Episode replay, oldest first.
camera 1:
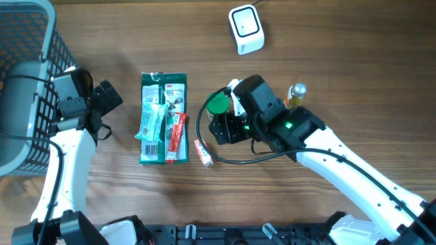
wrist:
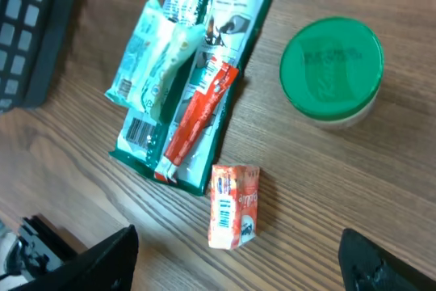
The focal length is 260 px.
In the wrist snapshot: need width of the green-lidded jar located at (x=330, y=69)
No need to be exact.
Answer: 3 inches
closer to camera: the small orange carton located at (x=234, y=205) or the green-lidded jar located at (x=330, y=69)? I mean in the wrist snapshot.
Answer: the green-lidded jar
